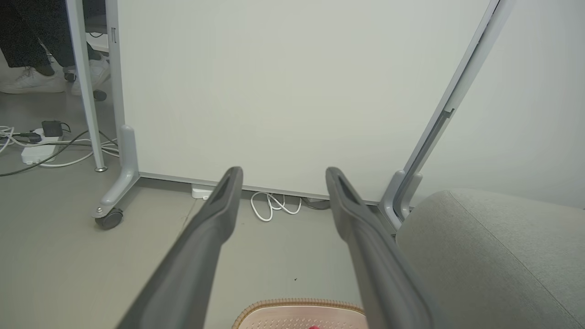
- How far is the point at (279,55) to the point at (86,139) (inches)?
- Approximately 37.3 inches.
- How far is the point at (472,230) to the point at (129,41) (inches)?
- Approximately 37.0 inches.
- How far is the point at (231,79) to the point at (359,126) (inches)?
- Approximately 17.0 inches.
